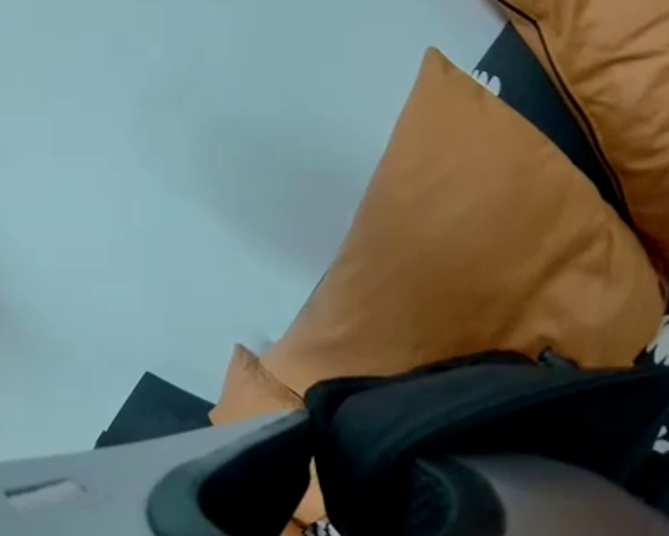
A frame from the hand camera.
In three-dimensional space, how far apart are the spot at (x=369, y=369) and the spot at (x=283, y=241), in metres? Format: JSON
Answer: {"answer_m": 0.299}
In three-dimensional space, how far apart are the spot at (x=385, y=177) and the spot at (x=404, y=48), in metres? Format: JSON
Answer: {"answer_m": 0.214}
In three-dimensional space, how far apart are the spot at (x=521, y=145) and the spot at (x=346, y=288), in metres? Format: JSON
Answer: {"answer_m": 0.230}
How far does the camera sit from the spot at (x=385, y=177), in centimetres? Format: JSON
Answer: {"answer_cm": 26.4}
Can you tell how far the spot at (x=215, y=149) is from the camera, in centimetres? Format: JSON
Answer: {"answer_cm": 42.3}
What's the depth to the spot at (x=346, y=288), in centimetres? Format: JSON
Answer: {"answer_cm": 30.1}
